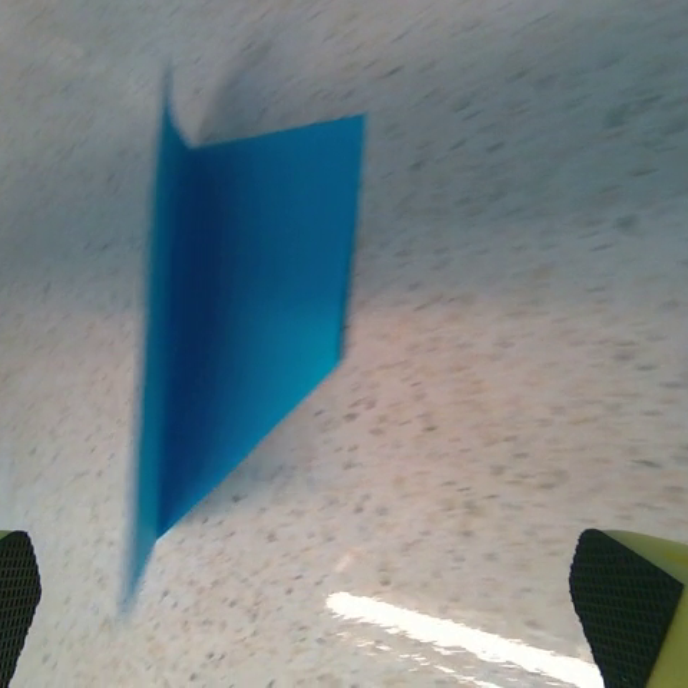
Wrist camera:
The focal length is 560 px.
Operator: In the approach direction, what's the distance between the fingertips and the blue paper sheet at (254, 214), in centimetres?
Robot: Approx. 18.1 cm.
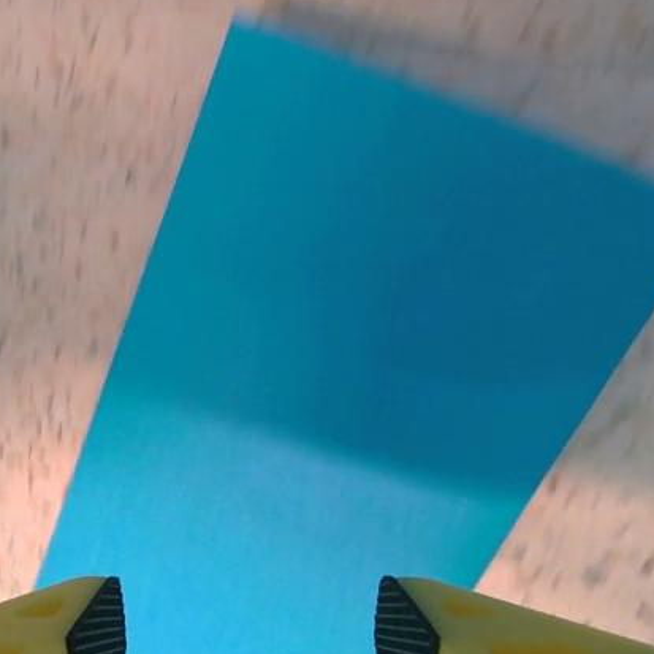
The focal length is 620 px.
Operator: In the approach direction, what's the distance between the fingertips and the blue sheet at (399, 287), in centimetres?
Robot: Approx. 5.7 cm.
